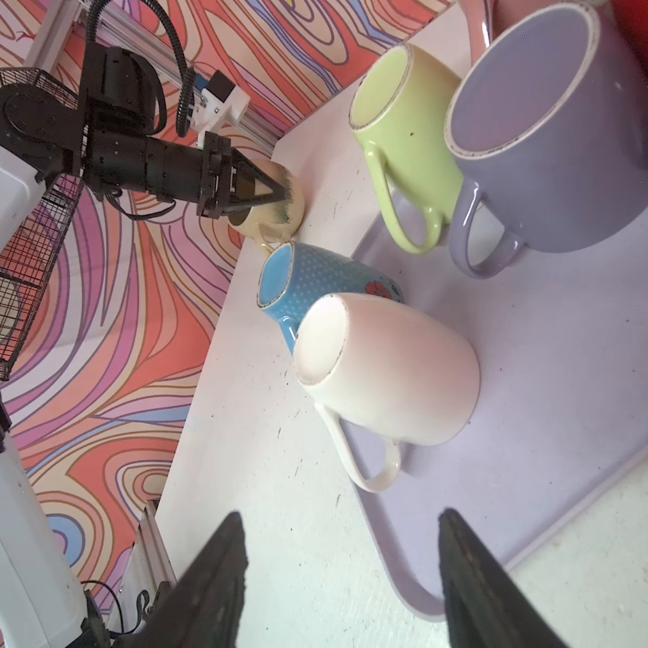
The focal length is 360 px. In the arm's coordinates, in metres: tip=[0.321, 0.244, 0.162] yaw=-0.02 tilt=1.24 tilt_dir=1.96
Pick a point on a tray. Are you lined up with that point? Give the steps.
Tray: pixel (616, 333)
Spot straight below the gripper: (562, 548)
Gap right in the picture ≈ 0.057 m
Gap up in the picture ≈ 0.085 m
Picture right, in the arm's axes = (cos(yaw), sin(yaw)) = (cos(-0.02), sin(-0.02)) = (1.000, -0.020)
Picture up, in the arm's axes = (-sin(yaw), cos(yaw)) = (0.020, 1.000)
Move = gap right × picture right + gap up × picture up = 0.057 × (1.000, -0.020) + 0.085 × (0.020, 1.000) = (0.059, 0.084) m
Goal = tip + move = (0.321, 0.244) + (0.059, 0.084) = (0.380, 0.328) m
Length of the move = √(0.059² + 0.084²) = 0.103 m
Lined up (within 0.02 m)? 0.103 ≥ 0.02, so no
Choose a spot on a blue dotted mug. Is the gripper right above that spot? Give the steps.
Blue dotted mug: pixel (306, 271)
Spot straight below the gripper: (562, 548)
Gap right in the picture ≈ -0.082 m
Gap up in the picture ≈ 0.164 m
Picture right, in the arm's axes = (cos(yaw), sin(yaw)) = (cos(-0.02), sin(-0.02)) = (1.000, -0.020)
Picture up, in the arm's axes = (-sin(yaw), cos(yaw)) = (0.020, 1.000)
Move = gap right × picture right + gap up × picture up = -0.082 × (1.000, -0.020) + 0.164 × (0.020, 1.000) = (-0.079, 0.166) m
Goal = tip + move = (0.321, 0.244) + (-0.079, 0.166) = (0.242, 0.410) m
Length of the move = √((-0.079)² + 0.166²) = 0.184 m
Lined up (within 0.02 m)? 0.184 ≥ 0.02, so no
